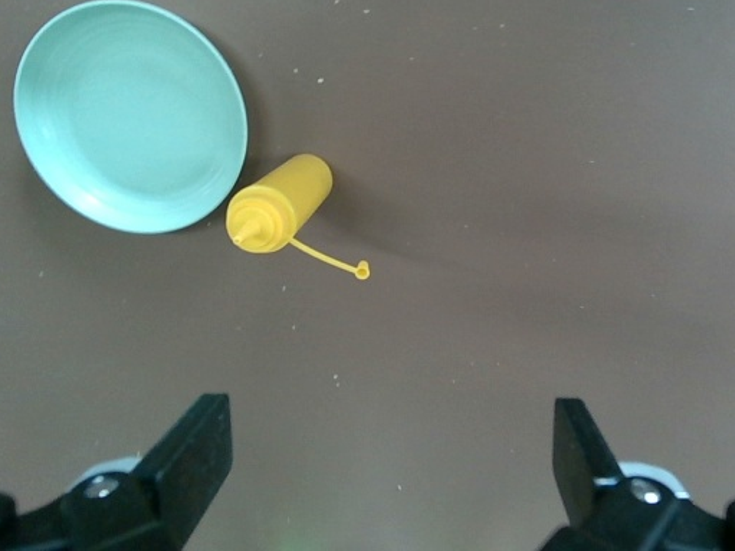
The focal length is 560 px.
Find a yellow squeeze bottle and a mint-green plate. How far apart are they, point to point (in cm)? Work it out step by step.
Yellow squeeze bottle: pixel (265, 216), depth: about 36.2 cm
Mint-green plate: pixel (131, 118), depth: about 49.0 cm
Offset across the image: about 18.0 cm
Depth offset = 49.0 - 36.2 = 12.8 cm
Straight-line distance = sqrt(offset across the image^2 + depth offset^2) = sqrt(18.0^2 + 12.8^2) = 22.1 cm
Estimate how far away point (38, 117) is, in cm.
47.8
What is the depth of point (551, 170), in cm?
50.8
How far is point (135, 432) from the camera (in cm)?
58.8
